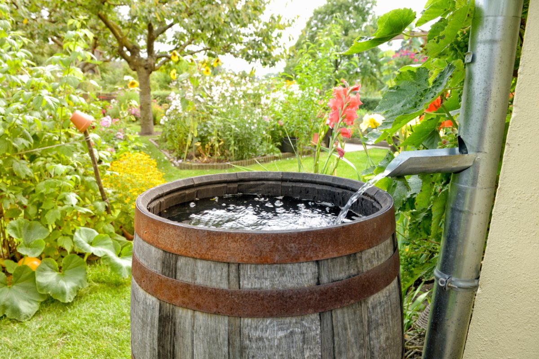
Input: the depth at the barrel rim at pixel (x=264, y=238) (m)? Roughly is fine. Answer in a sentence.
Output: Seen from the camera, the barrel rim at pixel (x=264, y=238) lies at a depth of 1.3 m.
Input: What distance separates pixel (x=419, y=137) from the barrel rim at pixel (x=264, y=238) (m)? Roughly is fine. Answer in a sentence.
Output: Taking depth into account, pixel (x=419, y=137) and the barrel rim at pixel (x=264, y=238) are 0.5 m apart.
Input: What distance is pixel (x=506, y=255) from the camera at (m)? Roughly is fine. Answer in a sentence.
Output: From the viewpoint of this photo, pixel (x=506, y=255) is 1.3 m away.
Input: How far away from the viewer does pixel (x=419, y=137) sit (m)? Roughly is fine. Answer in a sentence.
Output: From the lens, pixel (x=419, y=137) is about 1.5 m away.
